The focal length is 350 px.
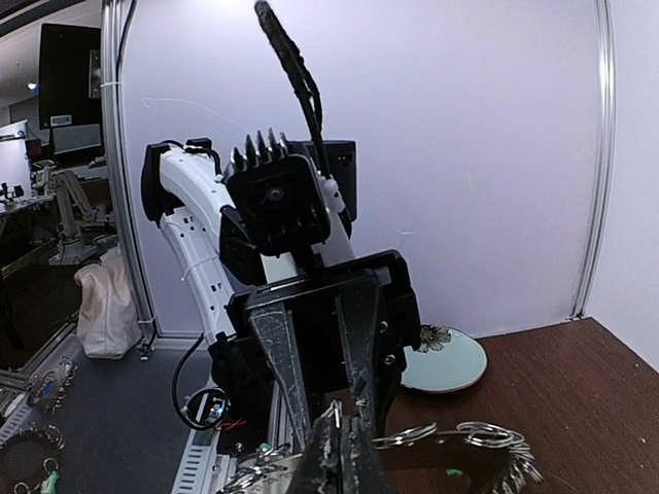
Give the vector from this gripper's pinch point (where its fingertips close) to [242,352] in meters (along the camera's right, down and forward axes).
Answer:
(-0.052, 0.005, 0.090)

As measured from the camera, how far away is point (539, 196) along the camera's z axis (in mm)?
650

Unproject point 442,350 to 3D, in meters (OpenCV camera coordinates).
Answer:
(0.203, 0.200, 0.617)

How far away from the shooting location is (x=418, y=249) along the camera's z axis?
66.7 centimetres

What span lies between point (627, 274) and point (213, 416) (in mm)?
858

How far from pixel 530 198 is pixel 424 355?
391 millimetres

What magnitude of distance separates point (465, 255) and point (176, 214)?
54.0 cm

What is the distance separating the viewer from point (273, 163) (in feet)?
0.422

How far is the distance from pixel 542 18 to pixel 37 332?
299.7 cm

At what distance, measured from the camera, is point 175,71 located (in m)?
0.522

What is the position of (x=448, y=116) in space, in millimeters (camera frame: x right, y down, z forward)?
(208, -233, 588)

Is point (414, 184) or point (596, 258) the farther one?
point (596, 258)

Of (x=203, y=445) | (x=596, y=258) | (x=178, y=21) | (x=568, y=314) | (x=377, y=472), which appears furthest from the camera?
(x=568, y=314)

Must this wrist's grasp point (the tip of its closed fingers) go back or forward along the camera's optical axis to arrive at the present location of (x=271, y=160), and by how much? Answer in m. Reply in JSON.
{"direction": "forward", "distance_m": 0.037}

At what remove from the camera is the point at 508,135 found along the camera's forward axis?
1.985 ft

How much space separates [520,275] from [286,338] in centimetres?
70.4

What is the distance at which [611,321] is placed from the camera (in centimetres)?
62.0

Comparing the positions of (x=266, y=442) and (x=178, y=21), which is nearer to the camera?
(x=266, y=442)

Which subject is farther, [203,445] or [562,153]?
[562,153]

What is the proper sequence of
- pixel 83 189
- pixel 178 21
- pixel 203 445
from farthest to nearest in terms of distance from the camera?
pixel 83 189
pixel 178 21
pixel 203 445

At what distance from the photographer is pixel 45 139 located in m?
3.426

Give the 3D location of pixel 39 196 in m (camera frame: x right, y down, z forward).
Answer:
(-3.246, -0.531, 2.871)

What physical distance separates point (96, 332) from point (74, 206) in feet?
2.354

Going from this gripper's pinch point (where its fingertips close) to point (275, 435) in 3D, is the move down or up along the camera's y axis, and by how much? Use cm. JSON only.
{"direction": "down", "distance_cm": 21.6}

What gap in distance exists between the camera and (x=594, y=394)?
1.472 feet

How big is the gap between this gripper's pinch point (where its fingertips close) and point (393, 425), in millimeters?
436

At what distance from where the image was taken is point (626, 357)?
517 mm
